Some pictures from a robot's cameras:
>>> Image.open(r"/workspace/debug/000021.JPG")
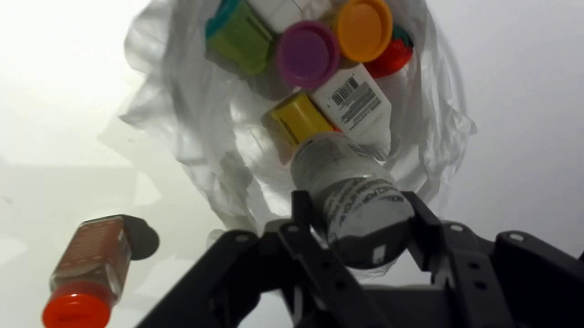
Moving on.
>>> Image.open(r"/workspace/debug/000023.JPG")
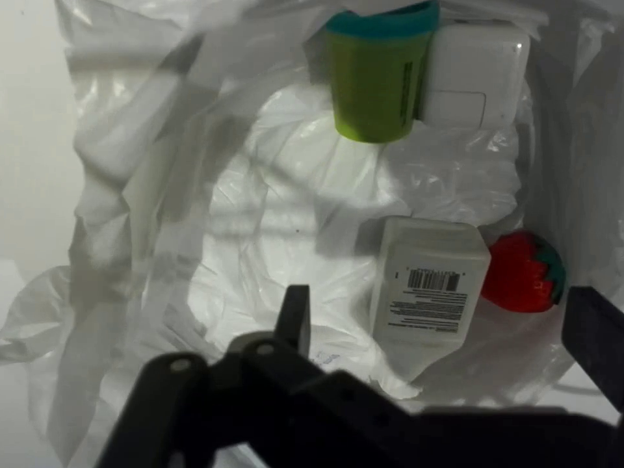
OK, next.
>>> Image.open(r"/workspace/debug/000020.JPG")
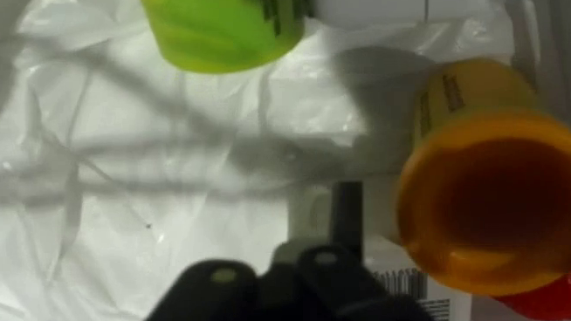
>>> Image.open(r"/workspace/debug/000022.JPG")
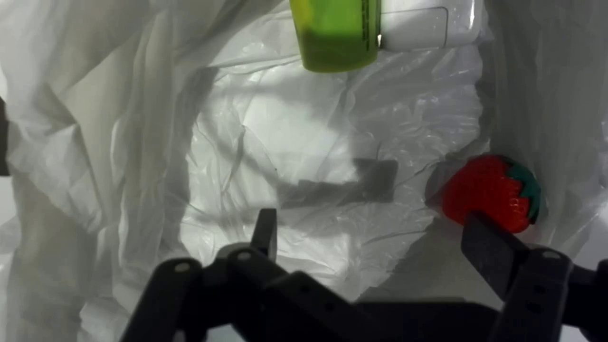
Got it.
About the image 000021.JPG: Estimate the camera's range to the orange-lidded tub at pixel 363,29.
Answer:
around 27.1 centimetres
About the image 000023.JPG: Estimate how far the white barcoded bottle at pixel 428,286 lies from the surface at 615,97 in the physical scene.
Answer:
around 12.4 centimetres
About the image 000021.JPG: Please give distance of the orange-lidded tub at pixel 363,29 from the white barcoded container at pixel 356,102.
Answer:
around 6.7 centimetres
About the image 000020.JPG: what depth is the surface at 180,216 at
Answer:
around 21.1 centimetres
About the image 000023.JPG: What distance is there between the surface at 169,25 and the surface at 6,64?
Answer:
around 14.6 centimetres
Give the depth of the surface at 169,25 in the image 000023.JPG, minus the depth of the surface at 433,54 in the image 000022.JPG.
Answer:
-4.0 centimetres
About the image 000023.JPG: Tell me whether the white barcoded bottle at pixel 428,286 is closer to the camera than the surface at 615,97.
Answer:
no
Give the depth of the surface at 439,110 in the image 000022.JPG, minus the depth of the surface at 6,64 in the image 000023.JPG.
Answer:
-4.7 centimetres
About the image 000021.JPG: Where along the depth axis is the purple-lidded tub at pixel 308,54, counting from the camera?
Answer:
around 26.8 centimetres
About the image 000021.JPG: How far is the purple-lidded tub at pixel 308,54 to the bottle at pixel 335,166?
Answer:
around 13.7 centimetres
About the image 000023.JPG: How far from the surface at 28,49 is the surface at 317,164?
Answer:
around 14.8 centimetres
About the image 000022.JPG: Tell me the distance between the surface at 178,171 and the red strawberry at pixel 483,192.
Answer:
around 17.6 centimetres
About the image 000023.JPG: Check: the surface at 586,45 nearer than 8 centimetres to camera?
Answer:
no
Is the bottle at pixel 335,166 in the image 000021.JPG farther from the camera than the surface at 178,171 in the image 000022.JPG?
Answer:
no
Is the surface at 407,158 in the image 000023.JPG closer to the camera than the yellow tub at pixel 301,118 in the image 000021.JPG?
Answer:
yes
